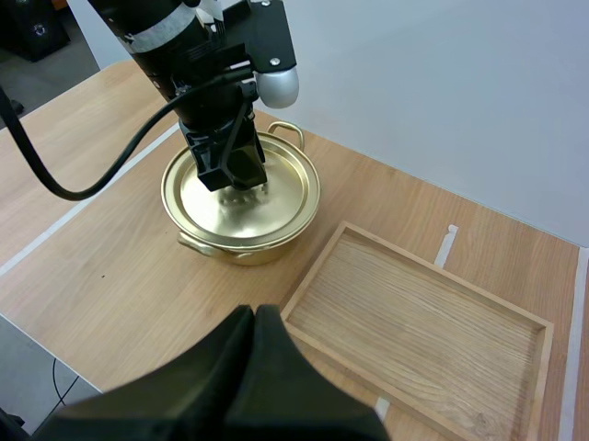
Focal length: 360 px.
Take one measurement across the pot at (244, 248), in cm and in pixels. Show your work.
Real span ≈ 16.9 cm
Edges: (171, 217), (320, 184)
Span in the image = sqrt((320 - 171)^2 + (217 - 184)^2) = 153 px
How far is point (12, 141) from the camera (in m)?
0.533
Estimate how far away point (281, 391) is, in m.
0.060
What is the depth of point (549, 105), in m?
0.367
